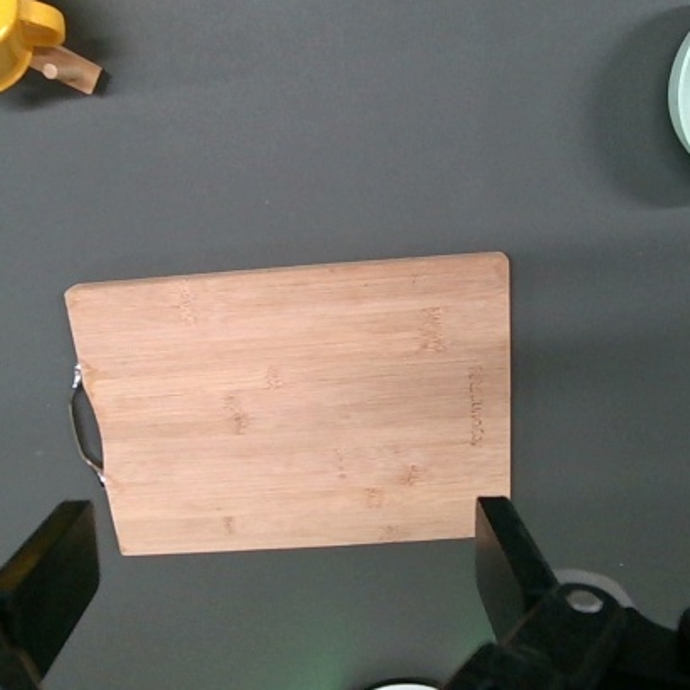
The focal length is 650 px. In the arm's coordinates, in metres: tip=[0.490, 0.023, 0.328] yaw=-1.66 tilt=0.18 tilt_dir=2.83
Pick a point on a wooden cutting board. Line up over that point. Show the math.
Wooden cutting board: pixel (314, 405)
Going straight down, the gripper lands at: (332, 264)
Gap right in the picture: about -0.015 m
Gap up in the picture: about -0.113 m
Picture right, in the arm's axes = (cos(yaw), sin(yaw)) = (cos(-1.66), sin(-1.66)) = (-0.089, -0.996)
Picture up, in the arm's axes = (-sin(yaw), cos(yaw)) = (0.996, -0.089)
Move = gap right * picture right + gap up * picture up = -0.015 * (-0.089, -0.996) + (-0.113) * (0.996, -0.089) = (-0.111, 0.025) m
Target = tip + move = (0.490, 0.023) + (-0.111, 0.025) = (0.379, 0.048) m
Length of the move = sqrt((-0.111)^2 + 0.025^2) = 0.114 m
Lined up already (within 0.02 m)? 0.114 >= 0.02, so no
